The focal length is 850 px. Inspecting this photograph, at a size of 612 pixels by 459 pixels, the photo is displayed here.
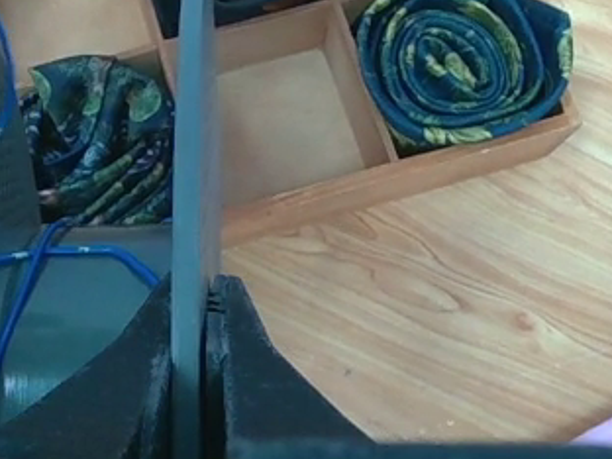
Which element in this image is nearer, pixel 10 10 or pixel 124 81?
pixel 124 81

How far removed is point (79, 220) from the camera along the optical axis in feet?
1.164

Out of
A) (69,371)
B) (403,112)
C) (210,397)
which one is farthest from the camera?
(403,112)

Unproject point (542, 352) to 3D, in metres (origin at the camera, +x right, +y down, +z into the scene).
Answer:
(0.110, 0.057, 0.410)

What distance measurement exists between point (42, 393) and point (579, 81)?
1.183ft

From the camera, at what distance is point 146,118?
13.59 inches

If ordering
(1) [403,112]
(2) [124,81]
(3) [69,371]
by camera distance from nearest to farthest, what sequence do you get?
(3) [69,371]
(2) [124,81]
(1) [403,112]

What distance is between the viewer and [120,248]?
17.6 cm

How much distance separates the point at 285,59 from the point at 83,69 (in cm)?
11.9

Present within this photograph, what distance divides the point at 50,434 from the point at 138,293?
0.092m

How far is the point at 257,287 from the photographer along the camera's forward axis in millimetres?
406

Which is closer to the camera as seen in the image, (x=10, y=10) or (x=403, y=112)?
(x=403, y=112)

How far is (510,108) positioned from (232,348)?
300 millimetres

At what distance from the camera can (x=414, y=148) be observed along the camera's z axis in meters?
0.381

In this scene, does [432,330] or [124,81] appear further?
[432,330]

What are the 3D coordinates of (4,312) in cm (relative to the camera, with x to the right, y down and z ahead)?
(-6.0, 1.6, 16.4)

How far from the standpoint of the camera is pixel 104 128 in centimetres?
34.8

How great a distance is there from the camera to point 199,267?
111 millimetres

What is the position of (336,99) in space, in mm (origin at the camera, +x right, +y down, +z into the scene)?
(15, -67, 428)

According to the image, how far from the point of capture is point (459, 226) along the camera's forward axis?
1.383 feet

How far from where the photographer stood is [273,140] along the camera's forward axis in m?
0.420

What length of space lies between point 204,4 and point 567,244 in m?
0.321

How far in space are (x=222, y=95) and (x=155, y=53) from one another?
0.052 m
